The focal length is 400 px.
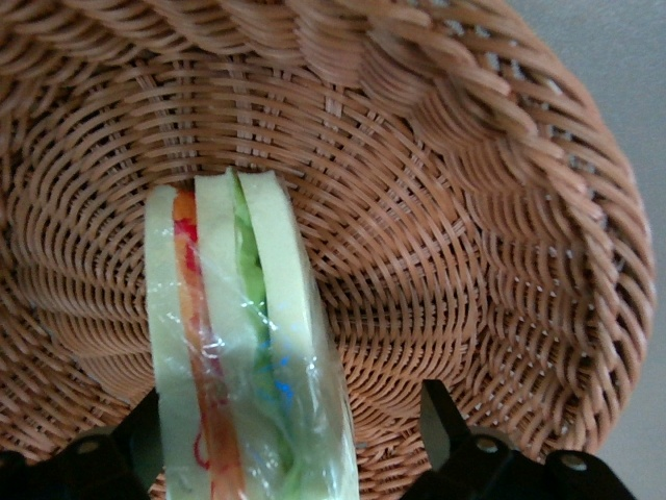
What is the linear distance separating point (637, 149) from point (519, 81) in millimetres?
91

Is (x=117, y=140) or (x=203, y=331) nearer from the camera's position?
(x=203, y=331)

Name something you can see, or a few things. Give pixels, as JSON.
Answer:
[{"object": "clear-wrapped triangular white-bread sandwich", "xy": [242, 354]}]

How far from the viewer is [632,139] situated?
146 mm

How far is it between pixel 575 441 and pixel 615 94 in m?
0.124

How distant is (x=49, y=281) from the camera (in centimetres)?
18.8

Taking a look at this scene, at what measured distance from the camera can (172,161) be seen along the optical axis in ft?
0.493

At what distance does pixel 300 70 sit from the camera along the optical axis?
0.134 meters

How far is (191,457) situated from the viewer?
11.8 centimetres

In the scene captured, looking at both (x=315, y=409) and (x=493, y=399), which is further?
(x=493, y=399)

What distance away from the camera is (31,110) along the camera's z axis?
0.145 m

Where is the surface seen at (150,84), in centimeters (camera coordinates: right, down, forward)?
(-6.4, -5.9, 13.9)

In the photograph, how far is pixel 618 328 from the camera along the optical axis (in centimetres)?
11.9

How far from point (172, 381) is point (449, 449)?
3.25 inches

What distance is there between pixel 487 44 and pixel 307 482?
12.5cm

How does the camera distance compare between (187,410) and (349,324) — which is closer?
(187,410)

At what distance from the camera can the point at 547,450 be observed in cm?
15.8

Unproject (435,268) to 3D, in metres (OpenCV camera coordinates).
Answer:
(0.041, 0.005, 0.166)
